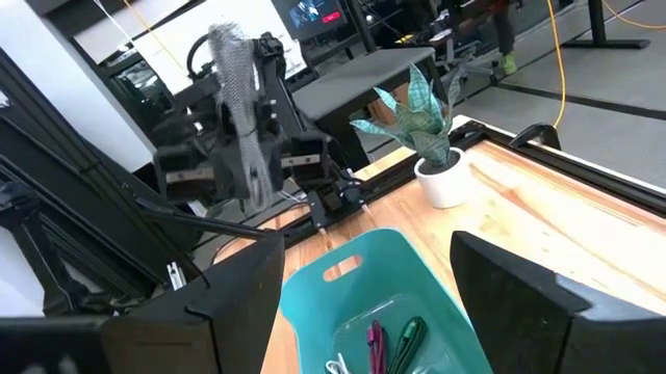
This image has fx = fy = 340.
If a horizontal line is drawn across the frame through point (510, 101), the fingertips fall below it.
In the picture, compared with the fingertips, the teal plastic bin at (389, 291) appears lower.
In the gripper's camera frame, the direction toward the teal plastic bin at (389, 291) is down.
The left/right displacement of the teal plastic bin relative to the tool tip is 6.3cm to the right.
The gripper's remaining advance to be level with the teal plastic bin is 31.1cm.
